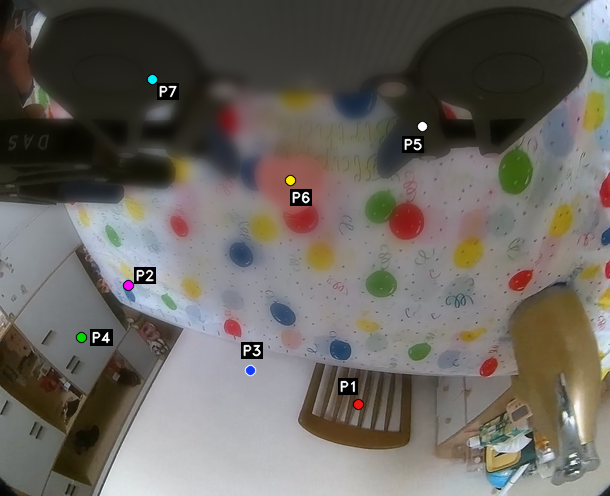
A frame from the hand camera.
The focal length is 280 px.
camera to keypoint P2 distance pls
About 57.1 centimeters.
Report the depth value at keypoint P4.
About 170.8 centimeters.
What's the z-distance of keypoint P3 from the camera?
About 119.8 centimeters.
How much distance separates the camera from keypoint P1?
About 101.4 centimeters.
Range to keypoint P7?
About 5.0 centimeters.
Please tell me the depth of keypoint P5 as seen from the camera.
About 7.4 centimeters.
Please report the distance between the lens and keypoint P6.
About 30.2 centimeters.
